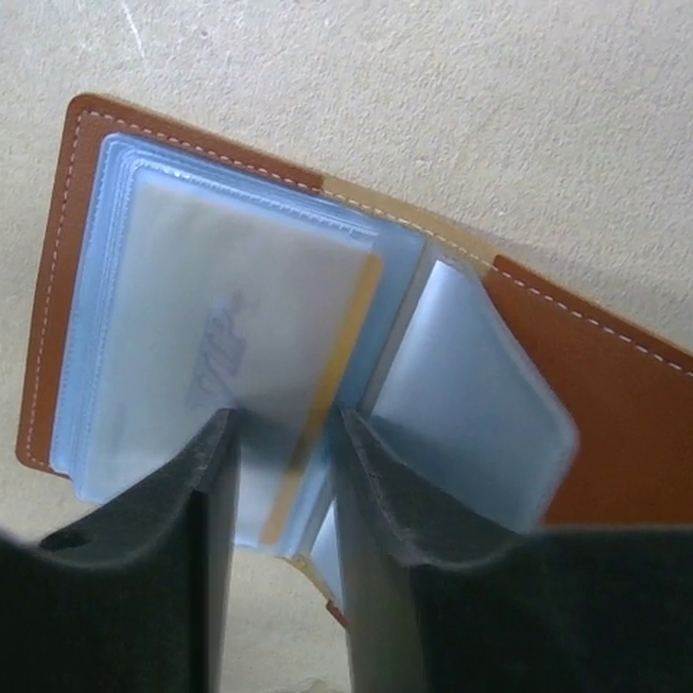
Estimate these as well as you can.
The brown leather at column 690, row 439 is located ten centimetres from the end effector's fingertips.
